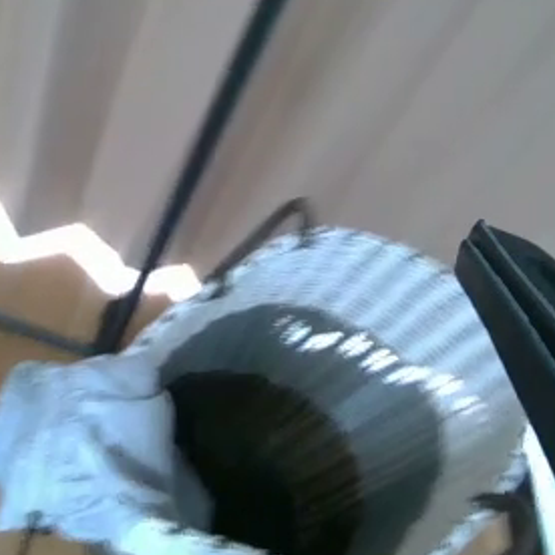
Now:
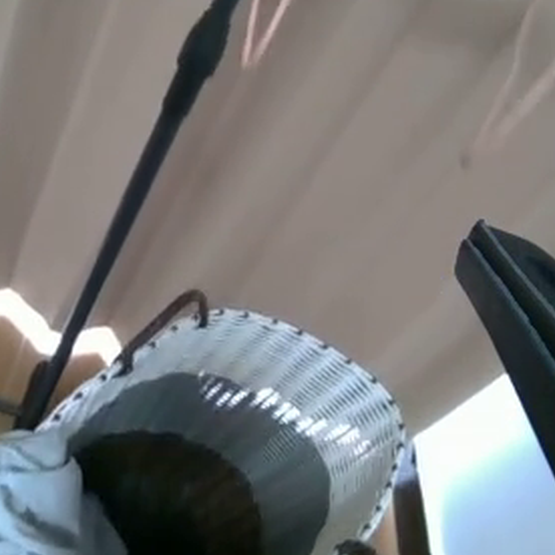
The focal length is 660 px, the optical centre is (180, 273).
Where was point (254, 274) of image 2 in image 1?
[344, 205]
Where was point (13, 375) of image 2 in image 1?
[79, 313]
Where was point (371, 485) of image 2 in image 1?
[499, 432]
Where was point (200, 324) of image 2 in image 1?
[302, 243]
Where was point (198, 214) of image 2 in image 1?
[284, 136]
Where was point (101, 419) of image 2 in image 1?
[187, 351]
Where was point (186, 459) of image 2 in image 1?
[272, 405]
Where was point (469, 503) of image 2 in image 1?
out of view
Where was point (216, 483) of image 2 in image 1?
[305, 432]
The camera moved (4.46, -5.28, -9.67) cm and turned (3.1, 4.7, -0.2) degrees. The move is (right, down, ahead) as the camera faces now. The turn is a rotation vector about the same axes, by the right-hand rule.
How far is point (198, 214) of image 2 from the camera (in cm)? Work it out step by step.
Same point in image 1: (284, 136)
Lens distortion: small
Without the rotation = (284, 136) rotated by (-3.1, -4.7, 0.2) degrees = (229, 174)
Shift in y = 174 - 214 = -40 px
Pixels from centre = 174 - 273 = -99 px
Depth = (focal length × move down - pixels from centre × move ahead) / shift = (660 × (-5.28) - (-99) × (-9.67)) / (-40) = (-3484.8 - 957.33) / (-40) = -4442.13 / (-40) = 111.1 cm
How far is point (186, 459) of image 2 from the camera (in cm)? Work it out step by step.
Same point in image 1: (272, 405)
Lens distortion: small
Without the rotation = (272, 405) rotated by (-3.1, -4.7, 0.2) degrees = (218, 442)
Shift in x = 218 - 186 = 32 px
Pixels from centre = 218 - 180 = 38 px
Depth = (focal length × move right - pixels from centre × move ahead) / shift = (660 × 4.46 - 38 × (-9.67)) / 32 = (2943.6 - (-367.46)) / 32 = 3311.06 / 32 = 103.5 cm
